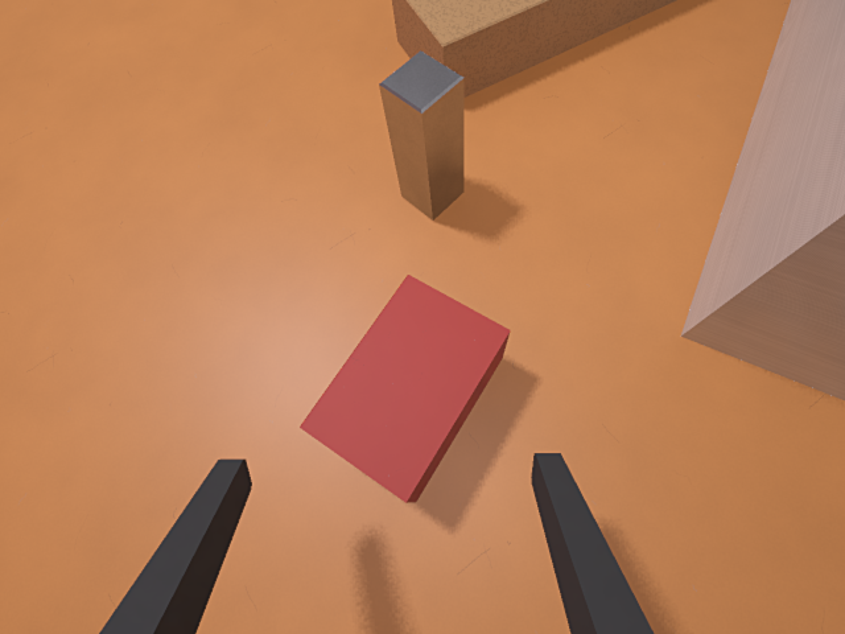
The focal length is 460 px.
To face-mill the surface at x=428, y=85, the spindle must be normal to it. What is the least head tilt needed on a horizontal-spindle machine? 90 deg
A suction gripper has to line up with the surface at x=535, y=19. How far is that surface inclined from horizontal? 90 deg
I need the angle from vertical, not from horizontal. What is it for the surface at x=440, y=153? 0 deg
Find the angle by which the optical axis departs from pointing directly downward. 22 deg
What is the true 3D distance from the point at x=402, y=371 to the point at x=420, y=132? 8.9 centimeters
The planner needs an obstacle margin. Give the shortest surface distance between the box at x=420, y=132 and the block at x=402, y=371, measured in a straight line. 4.7 centimeters
